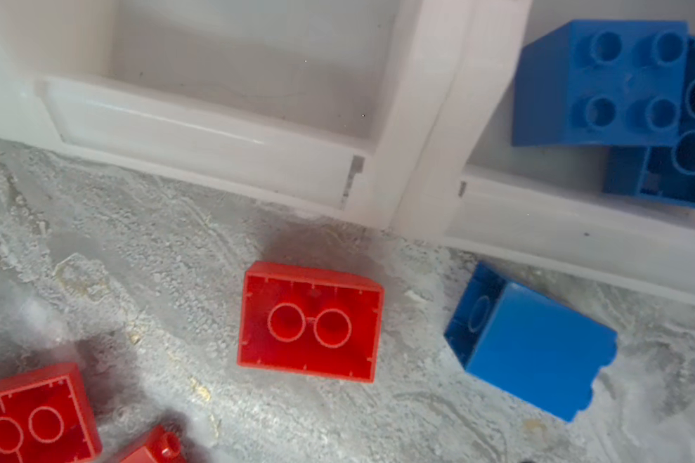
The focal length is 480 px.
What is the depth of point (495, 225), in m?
0.14
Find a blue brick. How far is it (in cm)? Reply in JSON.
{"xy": [601, 72], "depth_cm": 13.1}
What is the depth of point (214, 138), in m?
0.14
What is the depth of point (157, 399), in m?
0.19
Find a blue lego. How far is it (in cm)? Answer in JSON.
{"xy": [522, 342], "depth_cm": 15.0}
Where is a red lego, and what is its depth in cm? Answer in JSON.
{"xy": [16, 427], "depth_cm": 17.5}
